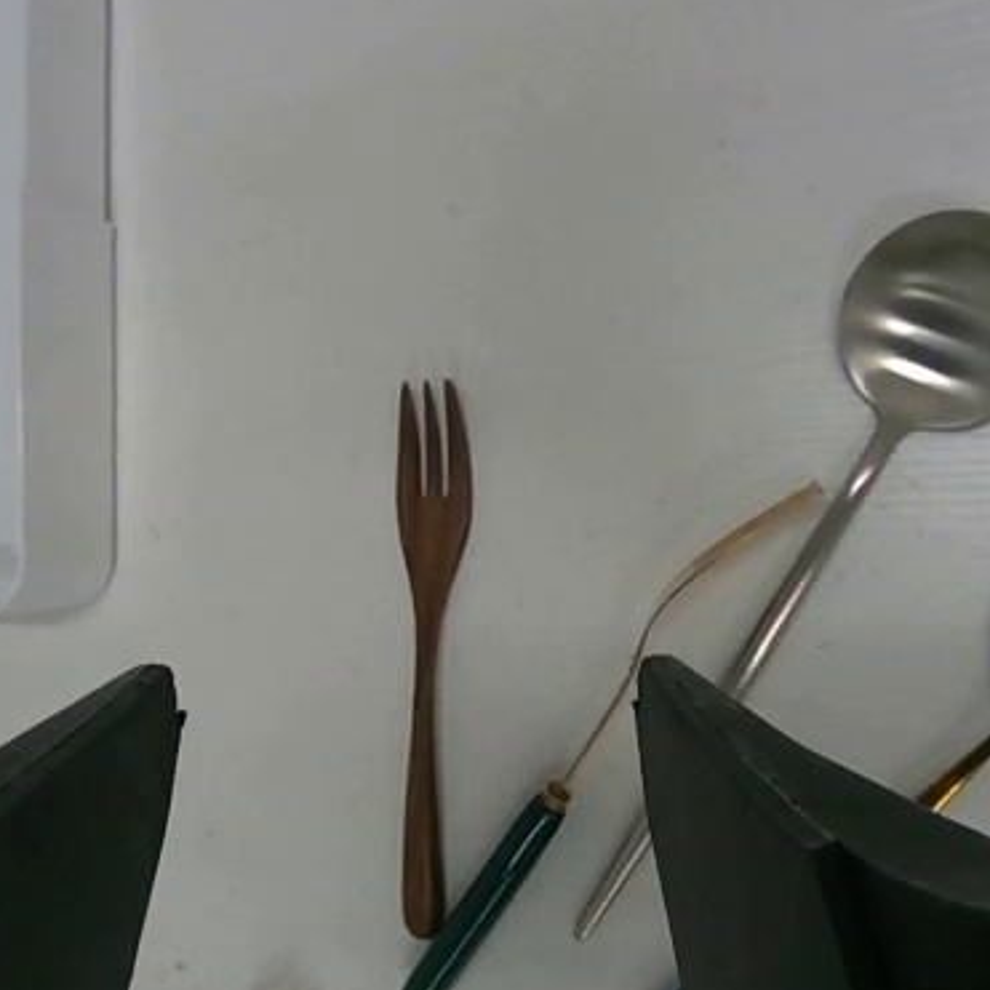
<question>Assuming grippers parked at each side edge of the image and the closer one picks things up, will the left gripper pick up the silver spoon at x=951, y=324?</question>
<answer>no</answer>
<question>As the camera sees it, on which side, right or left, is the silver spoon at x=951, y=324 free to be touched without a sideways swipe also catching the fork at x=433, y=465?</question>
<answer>right</answer>
